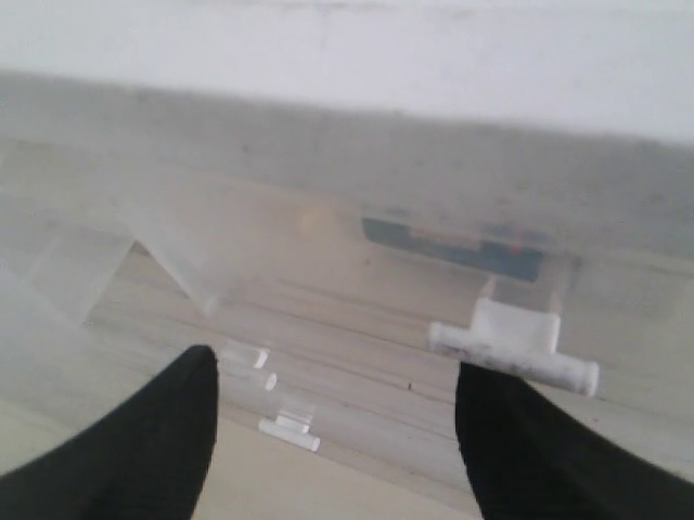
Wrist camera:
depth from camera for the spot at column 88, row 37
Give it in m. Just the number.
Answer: 0.085
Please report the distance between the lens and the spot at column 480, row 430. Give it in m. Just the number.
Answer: 0.103
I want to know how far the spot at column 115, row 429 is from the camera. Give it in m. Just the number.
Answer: 0.080
